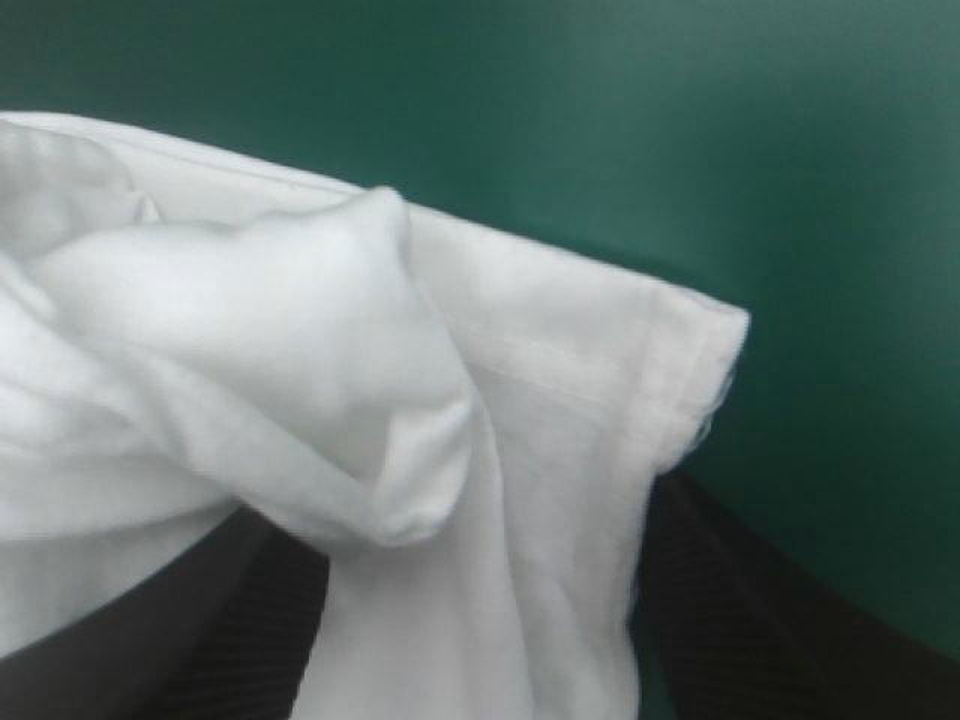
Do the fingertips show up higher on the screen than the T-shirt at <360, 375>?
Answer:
no
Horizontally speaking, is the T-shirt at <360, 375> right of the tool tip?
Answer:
no
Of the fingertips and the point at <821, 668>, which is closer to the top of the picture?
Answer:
the fingertips
